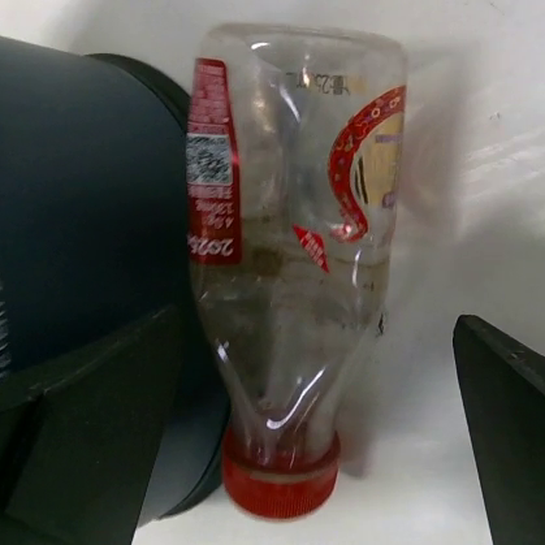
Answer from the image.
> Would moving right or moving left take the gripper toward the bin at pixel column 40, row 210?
Left.
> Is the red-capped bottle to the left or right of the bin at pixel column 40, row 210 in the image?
Right.
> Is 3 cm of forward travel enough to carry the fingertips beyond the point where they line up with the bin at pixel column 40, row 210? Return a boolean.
True
